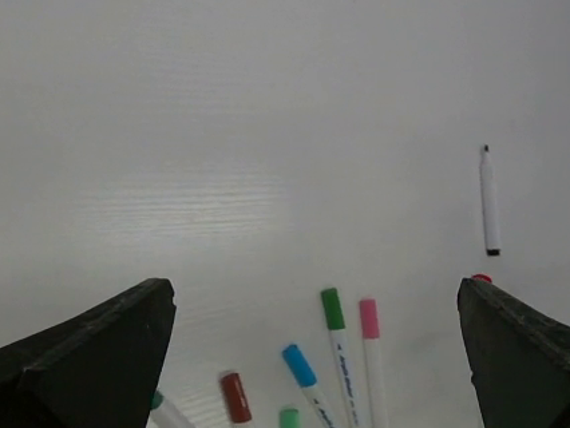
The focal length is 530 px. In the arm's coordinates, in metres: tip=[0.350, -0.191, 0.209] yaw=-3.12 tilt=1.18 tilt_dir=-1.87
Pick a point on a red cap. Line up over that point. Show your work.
Red cap: pixel (232, 385)
Where the gripper would land: (118, 306)
Offset right in the picture ~ 0.073 m
Offset up in the picture ~ -0.049 m
Picture right, in the arm's axes = (cos(yaw), sin(yaw)) = (cos(-3.12), sin(-3.12)) = (-1.000, -0.022)
Picture up, in the arm's axes = (-sin(yaw), cos(yaw)) = (0.022, -1.000)
Move = offset right * picture right + offset up * picture up = 0.073 * (-1.000, -0.022) + (-0.049) * (0.022, -1.000) = (-0.074, 0.047) m
Goal = tip + move = (0.350, -0.191) + (-0.074, 0.047) = (0.276, -0.144) m
Distance to move = sqrt((-0.074)**2 + 0.047**2) = 0.088 m
Already lined up (within 0.02 m)? 0.088 >= 0.02, so no
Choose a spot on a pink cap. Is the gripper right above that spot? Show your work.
Pink cap: pixel (365, 305)
Where the gripper would land: (118, 306)
Offset right in the picture ~ 0.187 m
Offset up in the picture ~ 0.004 m
Picture right, in the arm's axes = (cos(yaw), sin(yaw)) = (cos(-3.12), sin(-3.12)) = (-1.000, -0.022)
Picture up, in the arm's axes = (-sin(yaw), cos(yaw)) = (0.022, -1.000)
Move = offset right * picture right + offset up * picture up = 0.187 * (-1.000, -0.022) + 0.004 * (0.022, -1.000) = (-0.187, -0.008) m
Goal = tip + move = (0.350, -0.191) + (-0.187, -0.008) = (0.163, -0.199) m
Distance to move = sqrt((-0.187)**2 + (-0.008)**2) = 0.187 m
Lined up (within 0.02 m)? 0.187 >= 0.02, so no
